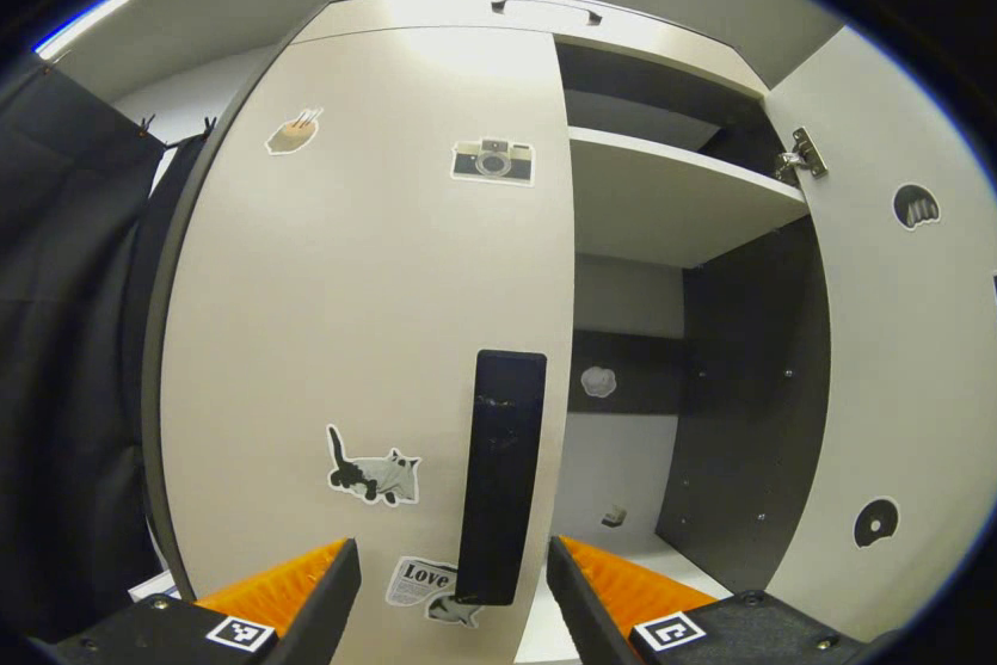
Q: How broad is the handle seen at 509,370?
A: 0.030 m
